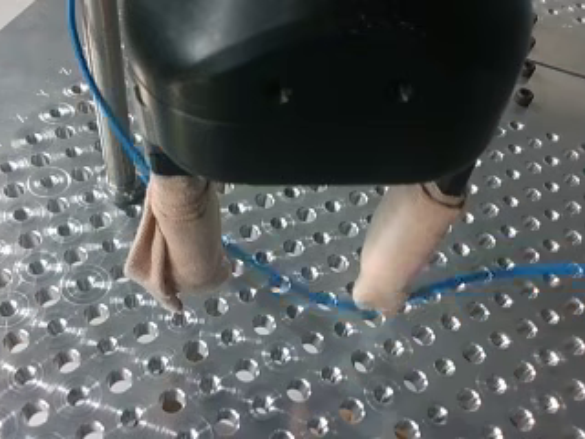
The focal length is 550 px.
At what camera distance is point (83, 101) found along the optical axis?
276 millimetres

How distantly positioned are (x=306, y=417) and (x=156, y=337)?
2.44 inches

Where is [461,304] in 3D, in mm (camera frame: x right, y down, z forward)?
(70, 36, 235)

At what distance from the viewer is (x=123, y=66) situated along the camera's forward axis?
0.196 metres

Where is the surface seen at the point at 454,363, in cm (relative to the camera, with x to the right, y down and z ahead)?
(6.2, 5.6, 21.7)

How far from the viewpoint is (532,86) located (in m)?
0.345

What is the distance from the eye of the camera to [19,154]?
0.247 meters

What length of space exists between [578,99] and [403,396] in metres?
0.233

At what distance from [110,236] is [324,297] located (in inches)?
3.63

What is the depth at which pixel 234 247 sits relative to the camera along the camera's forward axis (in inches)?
9.24

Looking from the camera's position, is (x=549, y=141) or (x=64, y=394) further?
(x=549, y=141)

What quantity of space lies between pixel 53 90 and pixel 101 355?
0.490 feet

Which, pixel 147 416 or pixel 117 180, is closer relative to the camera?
pixel 147 416

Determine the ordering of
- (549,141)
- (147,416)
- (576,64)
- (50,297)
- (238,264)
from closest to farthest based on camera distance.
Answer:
(147,416)
(50,297)
(238,264)
(549,141)
(576,64)

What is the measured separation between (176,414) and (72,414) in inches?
1.35

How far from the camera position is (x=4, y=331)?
7.67 inches

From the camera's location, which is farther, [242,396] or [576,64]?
[576,64]

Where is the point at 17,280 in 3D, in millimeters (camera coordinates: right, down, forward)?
(-105, 23, 208)

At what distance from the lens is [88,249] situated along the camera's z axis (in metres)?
0.222

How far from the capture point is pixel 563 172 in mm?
299

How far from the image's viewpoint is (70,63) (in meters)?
0.293

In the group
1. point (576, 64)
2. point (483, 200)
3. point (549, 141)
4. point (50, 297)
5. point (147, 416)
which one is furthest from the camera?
point (576, 64)
